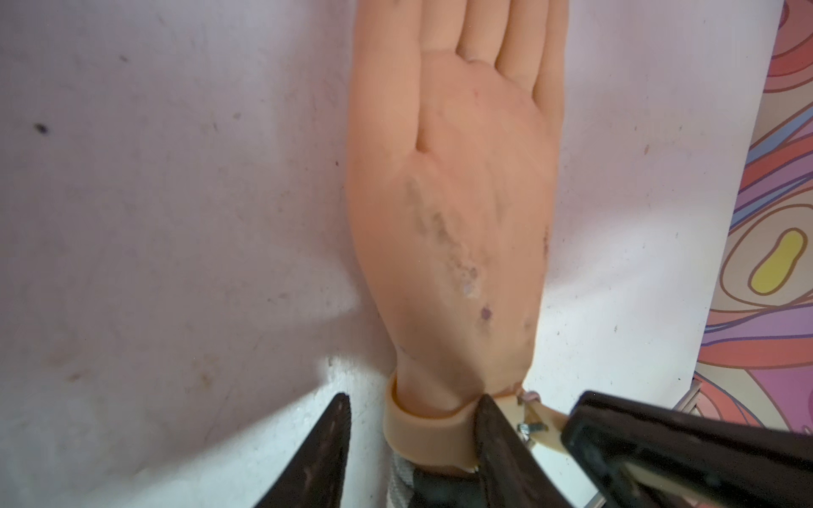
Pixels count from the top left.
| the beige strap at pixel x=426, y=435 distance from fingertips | 0.9 cm. |
